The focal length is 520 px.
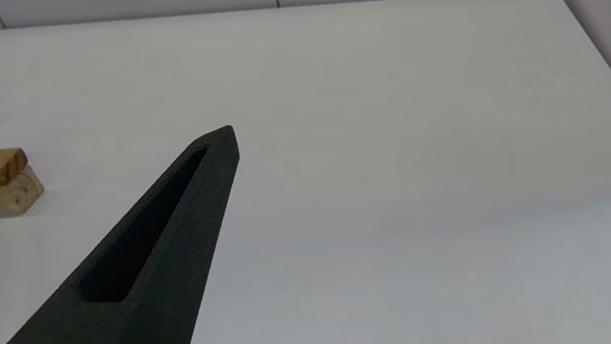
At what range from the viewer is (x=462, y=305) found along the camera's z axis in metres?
0.30

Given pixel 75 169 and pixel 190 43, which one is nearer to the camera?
pixel 75 169

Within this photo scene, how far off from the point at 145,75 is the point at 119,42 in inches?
4.61

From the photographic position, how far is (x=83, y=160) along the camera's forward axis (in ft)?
1.64

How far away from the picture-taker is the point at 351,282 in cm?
33.1

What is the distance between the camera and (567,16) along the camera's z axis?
1.878 ft

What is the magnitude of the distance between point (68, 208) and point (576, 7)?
59.7 cm

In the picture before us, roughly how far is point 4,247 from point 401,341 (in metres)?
0.30

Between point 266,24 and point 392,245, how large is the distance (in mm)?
429

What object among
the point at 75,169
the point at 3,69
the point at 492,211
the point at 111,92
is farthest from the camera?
the point at 3,69

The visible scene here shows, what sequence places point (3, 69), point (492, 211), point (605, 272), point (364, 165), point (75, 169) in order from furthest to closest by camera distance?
1. point (3, 69)
2. point (75, 169)
3. point (364, 165)
4. point (492, 211)
5. point (605, 272)

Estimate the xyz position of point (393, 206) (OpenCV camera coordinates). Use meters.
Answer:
(0.066, 0.025, 0.378)

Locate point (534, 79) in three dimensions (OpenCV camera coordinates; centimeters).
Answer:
(22.6, -9.2, 48.2)

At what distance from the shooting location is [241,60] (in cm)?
61.2

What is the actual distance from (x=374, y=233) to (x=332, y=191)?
0.06 meters

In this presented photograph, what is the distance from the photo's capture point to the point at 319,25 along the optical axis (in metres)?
0.66

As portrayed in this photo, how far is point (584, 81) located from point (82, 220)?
45.6 cm

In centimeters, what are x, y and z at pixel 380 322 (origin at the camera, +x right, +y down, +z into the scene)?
(4.5, 8.9, 30.3)

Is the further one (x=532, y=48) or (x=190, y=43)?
(x=190, y=43)

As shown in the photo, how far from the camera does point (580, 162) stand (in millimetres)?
377

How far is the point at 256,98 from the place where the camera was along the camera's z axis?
537 millimetres

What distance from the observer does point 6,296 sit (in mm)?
380

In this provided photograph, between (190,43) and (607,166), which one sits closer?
(607,166)
